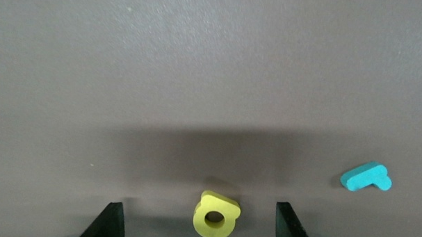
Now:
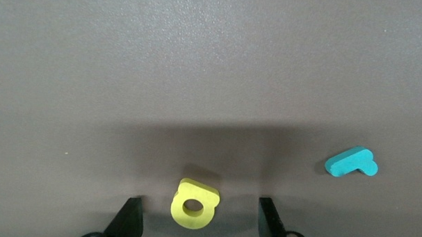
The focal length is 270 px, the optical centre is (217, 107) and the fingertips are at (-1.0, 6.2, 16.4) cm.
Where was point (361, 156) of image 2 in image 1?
[375, 171]
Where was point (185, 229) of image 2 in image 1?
out of view
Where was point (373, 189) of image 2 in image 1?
[388, 202]
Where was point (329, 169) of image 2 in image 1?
[345, 183]
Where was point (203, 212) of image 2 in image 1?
[224, 224]
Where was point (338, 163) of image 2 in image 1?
[354, 178]
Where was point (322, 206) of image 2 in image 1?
[338, 218]
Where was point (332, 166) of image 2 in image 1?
[348, 181]
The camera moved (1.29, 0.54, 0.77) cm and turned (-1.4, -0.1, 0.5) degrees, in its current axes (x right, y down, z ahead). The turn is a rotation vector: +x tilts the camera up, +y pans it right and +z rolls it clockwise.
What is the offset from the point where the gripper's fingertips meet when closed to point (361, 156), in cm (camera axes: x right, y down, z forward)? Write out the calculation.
Same point in image 1: (375, 171)
Lens distortion: small, but the parallax is too slight for a reliable depth
Depth by eye ≈ 14.8 cm
Right of the camera = (x − centre x) × depth / focal length = (361 − 217) × 14.8 / 270 = 7.9 cm
Down from the camera = (y − centre y) × depth / focal length = (156 − 107) × 14.8 / 270 = 2.7 cm
Offset = (right, down, depth) − fingertips = (7.9, 2.7, 14.8) − (-1.0, 6.2, 16.4) = (8.9, -3.5, -1.6) cm
Would closing now pinch that exact spot? no
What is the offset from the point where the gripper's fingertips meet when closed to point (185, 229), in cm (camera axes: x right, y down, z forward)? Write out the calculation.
Same point in image 1: out of view, so can't triangulate
Depth by eye ≈ 15.8 cm
Right of the camera = (x − centre x) × depth / focal length = (185 − 217) × 15.8 / 270 = -1.9 cm
Down from the camera = (y − centre y) × depth / focal length = (229 − 107) × 15.8 / 270 = 7.1 cm
Offset = (right, down, depth) − fingertips = (-1.9, 7.1, 15.8) − (-1.0, 6.2, 16.4) = (-0.9, 0.9, -0.6) cm
Would closing now pinch that exact spot? yes
